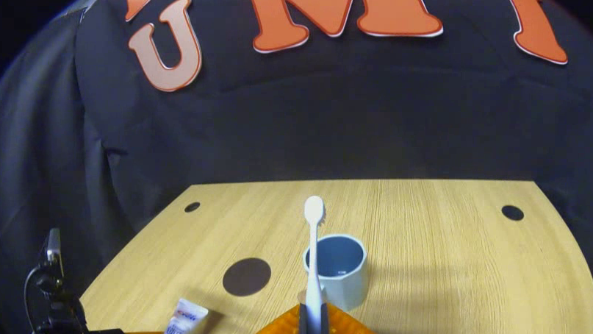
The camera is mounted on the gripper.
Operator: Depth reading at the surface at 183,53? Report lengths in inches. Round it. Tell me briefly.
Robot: It's roughly 19 in from the lens.
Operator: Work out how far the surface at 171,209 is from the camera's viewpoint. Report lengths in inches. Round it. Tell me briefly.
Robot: It's about 27 in away.
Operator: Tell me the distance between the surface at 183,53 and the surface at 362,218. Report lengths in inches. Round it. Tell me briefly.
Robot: Looks like 24 in.
